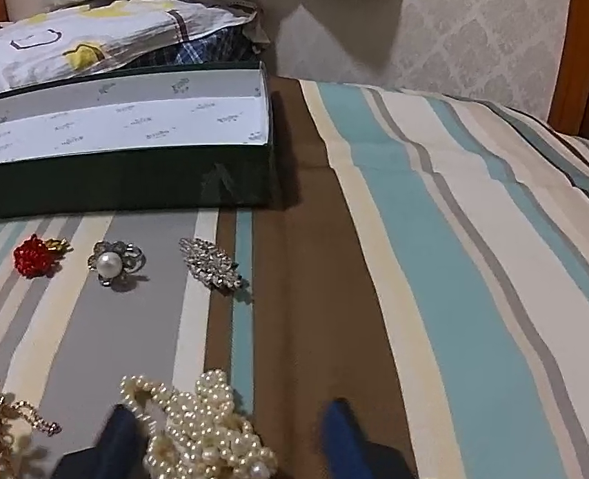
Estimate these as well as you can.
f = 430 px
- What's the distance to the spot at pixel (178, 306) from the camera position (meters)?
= 0.16
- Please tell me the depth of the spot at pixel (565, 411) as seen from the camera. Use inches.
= 5
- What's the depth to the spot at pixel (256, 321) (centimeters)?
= 15
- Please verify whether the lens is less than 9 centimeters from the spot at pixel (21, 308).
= No.
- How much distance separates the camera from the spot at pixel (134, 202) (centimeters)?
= 21
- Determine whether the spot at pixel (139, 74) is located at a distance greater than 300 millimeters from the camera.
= Yes.
